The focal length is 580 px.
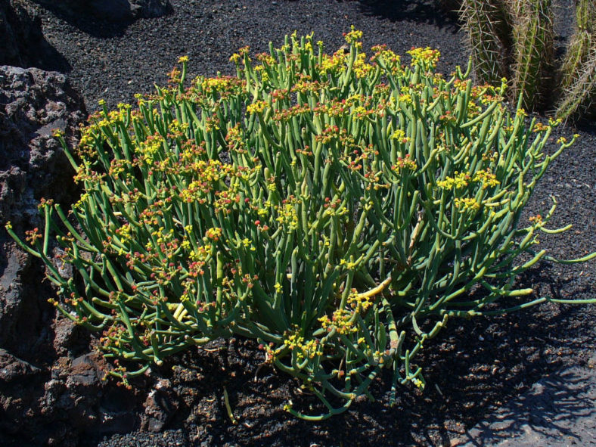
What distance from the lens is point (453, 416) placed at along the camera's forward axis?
2602mm

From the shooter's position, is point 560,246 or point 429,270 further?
point 560,246

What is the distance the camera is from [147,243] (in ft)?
8.10

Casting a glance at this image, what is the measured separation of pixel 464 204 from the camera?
2.17 metres

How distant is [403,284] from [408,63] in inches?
116

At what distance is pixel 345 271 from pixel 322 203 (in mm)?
306

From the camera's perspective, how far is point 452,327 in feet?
9.77

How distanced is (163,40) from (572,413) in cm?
407

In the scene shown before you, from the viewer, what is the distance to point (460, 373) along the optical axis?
2.78 meters

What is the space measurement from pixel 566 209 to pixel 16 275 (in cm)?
325

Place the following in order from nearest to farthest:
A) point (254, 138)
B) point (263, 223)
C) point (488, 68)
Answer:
point (263, 223)
point (254, 138)
point (488, 68)

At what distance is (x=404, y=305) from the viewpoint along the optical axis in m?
2.79

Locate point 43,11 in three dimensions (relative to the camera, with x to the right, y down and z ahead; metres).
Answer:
(-2.11, -1.75, 4.80)

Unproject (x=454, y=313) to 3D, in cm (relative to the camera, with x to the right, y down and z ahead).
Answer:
(67, 39, 249)

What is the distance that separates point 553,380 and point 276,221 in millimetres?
1560

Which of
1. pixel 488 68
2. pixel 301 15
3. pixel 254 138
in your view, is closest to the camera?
pixel 254 138

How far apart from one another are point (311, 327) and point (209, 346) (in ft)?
1.86

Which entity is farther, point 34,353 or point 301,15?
point 301,15

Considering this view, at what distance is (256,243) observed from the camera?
2.27 metres

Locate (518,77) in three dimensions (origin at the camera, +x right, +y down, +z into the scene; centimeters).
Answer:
(175, -116, 461)

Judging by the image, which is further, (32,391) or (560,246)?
(560,246)

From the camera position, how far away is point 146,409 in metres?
2.51

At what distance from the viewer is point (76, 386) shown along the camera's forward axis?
2387mm
